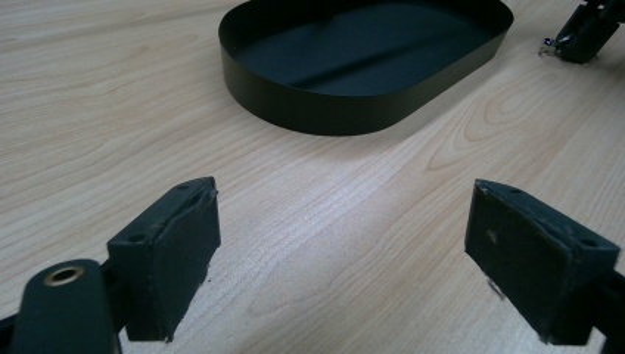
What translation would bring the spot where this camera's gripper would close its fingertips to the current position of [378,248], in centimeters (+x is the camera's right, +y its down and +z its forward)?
(2.1, 2.8, 3.9)

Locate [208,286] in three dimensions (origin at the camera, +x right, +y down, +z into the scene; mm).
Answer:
(-42, 46, 132)

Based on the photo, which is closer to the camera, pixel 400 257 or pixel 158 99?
pixel 400 257

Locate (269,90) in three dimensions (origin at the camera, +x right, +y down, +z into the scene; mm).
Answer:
(-25, -51, 189)

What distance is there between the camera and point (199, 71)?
0.237 meters

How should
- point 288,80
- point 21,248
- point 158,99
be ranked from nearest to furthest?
1. point 21,248
2. point 158,99
3. point 288,80

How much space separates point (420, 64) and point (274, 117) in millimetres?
150

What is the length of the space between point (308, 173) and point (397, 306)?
8.2 centimetres

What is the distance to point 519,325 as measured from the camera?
0.134 meters

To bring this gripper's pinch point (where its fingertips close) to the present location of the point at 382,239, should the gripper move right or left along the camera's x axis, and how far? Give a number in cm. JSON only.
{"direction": "right", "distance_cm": 2.4}

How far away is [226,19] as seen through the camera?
0.759ft

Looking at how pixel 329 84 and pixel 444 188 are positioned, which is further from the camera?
pixel 329 84

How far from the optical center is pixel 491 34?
1.059 feet

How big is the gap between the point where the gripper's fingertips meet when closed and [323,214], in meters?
0.051

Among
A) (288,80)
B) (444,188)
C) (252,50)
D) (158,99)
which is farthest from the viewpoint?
(252,50)

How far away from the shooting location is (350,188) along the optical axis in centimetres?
17.5

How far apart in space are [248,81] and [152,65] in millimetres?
92

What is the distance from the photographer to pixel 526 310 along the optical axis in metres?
0.072

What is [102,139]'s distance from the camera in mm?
181

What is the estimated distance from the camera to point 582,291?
61mm

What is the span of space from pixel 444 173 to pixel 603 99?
0.640 ft

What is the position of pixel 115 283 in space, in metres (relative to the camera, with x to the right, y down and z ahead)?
(-0.039, 0.022, 0.064)

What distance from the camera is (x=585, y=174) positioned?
202 millimetres

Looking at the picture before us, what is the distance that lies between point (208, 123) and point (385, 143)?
0.112 m

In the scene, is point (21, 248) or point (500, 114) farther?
point (500, 114)

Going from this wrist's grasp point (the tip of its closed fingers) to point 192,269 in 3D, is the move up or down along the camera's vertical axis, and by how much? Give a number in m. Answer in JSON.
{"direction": "down", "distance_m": 0.017}

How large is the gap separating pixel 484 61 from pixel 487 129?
91mm
